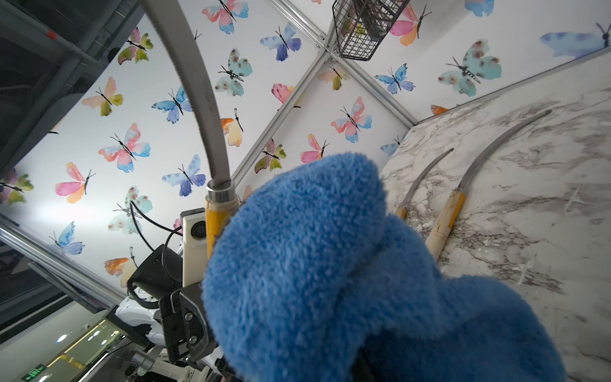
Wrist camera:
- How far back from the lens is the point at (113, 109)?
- Around 0.703 meters.
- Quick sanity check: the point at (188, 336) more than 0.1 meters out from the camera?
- Yes.
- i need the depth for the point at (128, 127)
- Around 0.710 meters.
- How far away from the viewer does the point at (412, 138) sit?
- Around 0.682 meters.
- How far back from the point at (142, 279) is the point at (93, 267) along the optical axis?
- Around 0.411 meters.
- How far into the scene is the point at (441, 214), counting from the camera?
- Around 0.358 meters.
